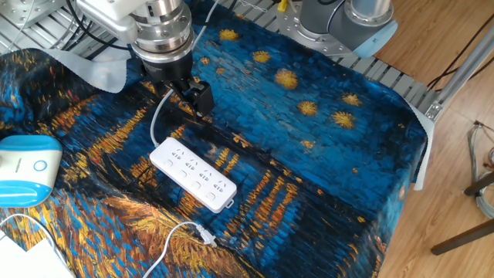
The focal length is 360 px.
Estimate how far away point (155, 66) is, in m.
0.505
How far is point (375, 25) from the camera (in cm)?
82.4
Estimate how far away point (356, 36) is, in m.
0.868
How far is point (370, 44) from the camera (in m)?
0.854
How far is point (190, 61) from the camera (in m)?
0.530
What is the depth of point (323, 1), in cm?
89.9
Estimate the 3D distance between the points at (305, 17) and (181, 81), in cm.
55.9
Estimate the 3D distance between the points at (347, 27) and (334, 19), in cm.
4.9
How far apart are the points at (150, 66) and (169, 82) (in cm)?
4.8
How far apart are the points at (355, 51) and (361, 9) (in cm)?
11.9
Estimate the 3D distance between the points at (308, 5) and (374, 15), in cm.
19.7
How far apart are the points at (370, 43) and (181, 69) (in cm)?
52.9
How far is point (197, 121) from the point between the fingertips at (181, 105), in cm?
5.0
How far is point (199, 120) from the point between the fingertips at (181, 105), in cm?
5.4
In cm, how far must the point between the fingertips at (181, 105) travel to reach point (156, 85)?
5.5
